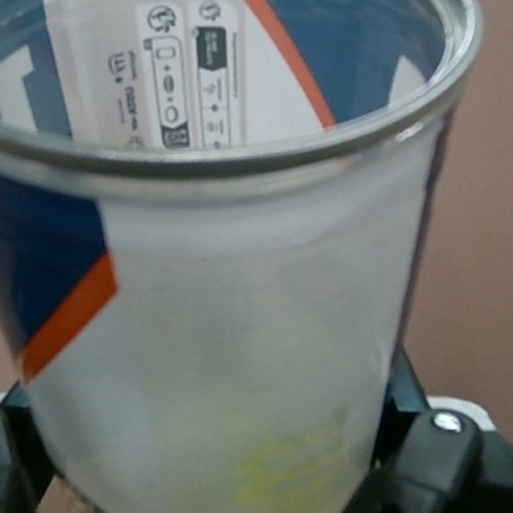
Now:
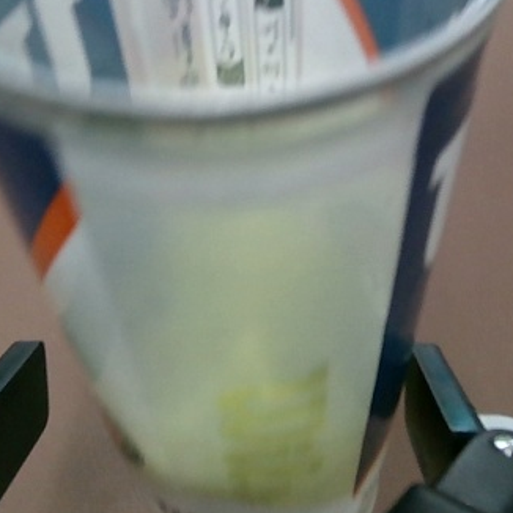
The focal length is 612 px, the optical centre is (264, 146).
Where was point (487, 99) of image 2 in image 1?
[472, 134]
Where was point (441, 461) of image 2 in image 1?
on the gripper
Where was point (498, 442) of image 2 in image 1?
on the gripper
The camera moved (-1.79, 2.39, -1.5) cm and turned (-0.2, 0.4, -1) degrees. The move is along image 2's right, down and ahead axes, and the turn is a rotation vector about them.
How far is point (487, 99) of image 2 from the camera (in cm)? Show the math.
In image 1: (472, 134)
Lens distortion: small
With the camera's turn undone = (472, 134) rotated by (0.2, -0.4, 1) degrees = (467, 135)
Parallax in y = 135 - 99 = 36 px
Pixels from centre = 135 - 146 = -11 px
Depth = (focal length * move down - pixels from centre * move ahead) / parallax = (612 * 2.39 - (-11) * (-1.5)) / 36 = (1462.68 - 16.5) / 36 = 1446.18 / 36 = 40.2 cm
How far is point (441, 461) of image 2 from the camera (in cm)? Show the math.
In image 1: it moves with the camera, so can't triangulate
Estimated depth: about 11.9 cm
